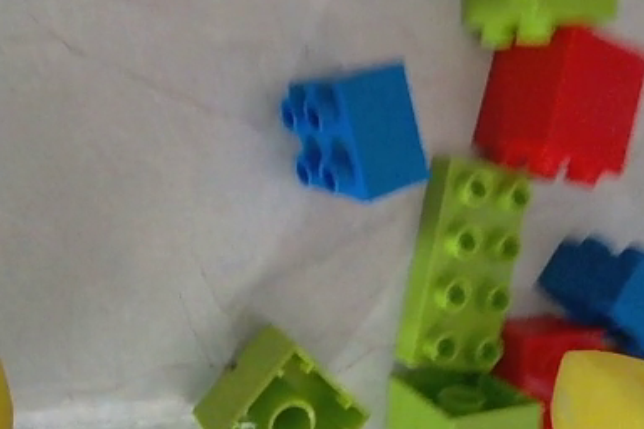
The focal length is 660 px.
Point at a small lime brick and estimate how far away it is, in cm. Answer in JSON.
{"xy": [282, 414], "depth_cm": 17.3}
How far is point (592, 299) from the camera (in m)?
0.202
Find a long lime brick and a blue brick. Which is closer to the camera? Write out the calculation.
Long lime brick: at (465, 265), depth ~ 19.9 cm
Blue brick: at (358, 129), depth ~ 15.9 cm
Comparison: 15.9 < 19.9
Closer to the camera: blue brick
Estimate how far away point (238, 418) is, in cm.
16.0
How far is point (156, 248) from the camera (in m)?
0.174
